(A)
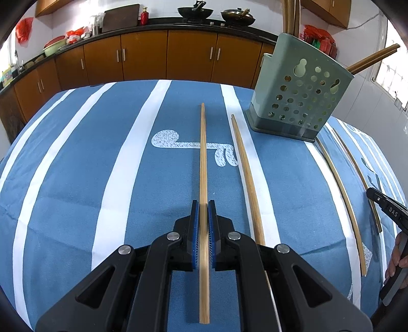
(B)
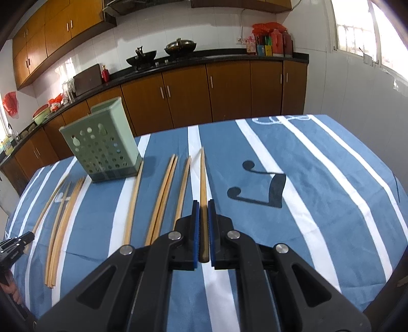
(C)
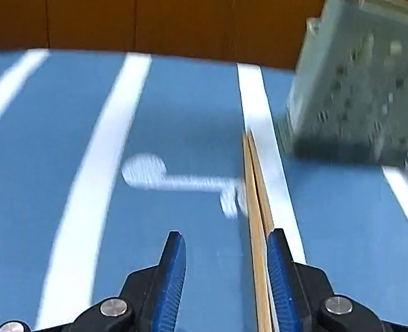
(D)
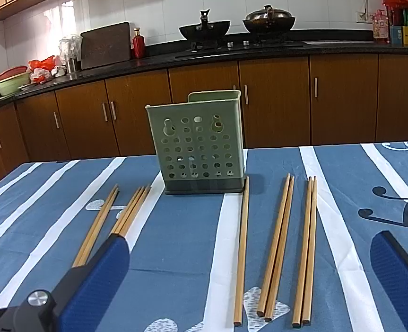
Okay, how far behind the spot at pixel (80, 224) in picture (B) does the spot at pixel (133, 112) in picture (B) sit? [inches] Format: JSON {"answer_in": 42.0}
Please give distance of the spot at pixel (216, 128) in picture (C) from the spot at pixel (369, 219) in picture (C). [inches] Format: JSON {"answer_in": 6.0}
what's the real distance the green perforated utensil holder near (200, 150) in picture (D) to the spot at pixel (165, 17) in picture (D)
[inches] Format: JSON {"answer_in": 71.5}
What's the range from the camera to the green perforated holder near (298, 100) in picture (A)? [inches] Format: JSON {"answer_in": 6.6}
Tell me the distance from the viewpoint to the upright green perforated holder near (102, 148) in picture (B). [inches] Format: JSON {"answer_in": 9.3}
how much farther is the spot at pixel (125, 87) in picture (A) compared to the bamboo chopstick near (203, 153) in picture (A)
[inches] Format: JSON {"answer_in": 3.8}
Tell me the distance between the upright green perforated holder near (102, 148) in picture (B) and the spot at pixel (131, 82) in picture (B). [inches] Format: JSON {"answer_in": 46.3}
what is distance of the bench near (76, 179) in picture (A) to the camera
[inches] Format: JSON {"answer_in": 5.0}
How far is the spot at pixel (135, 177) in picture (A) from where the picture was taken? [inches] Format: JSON {"answer_in": 5.5}
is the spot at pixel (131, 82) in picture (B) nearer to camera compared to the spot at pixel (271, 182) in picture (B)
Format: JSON {"answer": false}
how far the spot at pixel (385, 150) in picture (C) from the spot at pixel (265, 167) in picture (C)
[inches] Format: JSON {"answer_in": 4.6}
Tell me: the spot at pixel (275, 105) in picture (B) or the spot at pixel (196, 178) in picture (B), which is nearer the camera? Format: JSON {"answer": "spot at pixel (196, 178) in picture (B)"}
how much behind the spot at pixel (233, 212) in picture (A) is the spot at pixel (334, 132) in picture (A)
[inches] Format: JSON {"answer_in": 5.8}
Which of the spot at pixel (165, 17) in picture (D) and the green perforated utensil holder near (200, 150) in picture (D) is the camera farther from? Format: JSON {"answer": "spot at pixel (165, 17) in picture (D)"}
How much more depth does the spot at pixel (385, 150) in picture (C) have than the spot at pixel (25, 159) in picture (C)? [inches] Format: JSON {"answer_in": 1.5}
